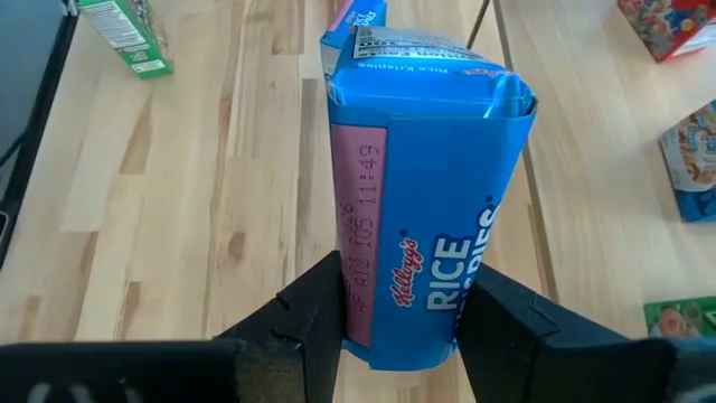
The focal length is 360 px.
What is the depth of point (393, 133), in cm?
6.8
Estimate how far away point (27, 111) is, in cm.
45.2
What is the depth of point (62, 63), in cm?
47.8
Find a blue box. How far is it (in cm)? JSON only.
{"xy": [431, 213], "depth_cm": 7.4}
